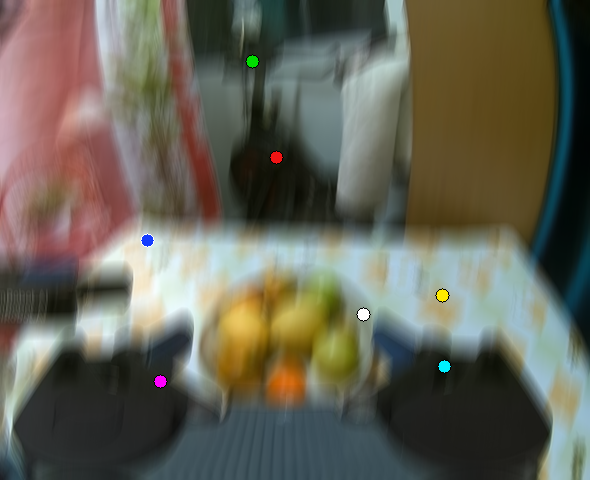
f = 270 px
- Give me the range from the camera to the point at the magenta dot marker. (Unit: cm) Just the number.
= 6.2
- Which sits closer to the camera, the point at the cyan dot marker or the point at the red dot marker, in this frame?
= point at the cyan dot marker
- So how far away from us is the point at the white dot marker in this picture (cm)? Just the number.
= 30.3
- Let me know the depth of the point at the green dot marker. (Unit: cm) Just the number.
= 102.9
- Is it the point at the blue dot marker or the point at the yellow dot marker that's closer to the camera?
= point at the yellow dot marker
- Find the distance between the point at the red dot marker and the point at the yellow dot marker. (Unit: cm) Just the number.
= 100.1
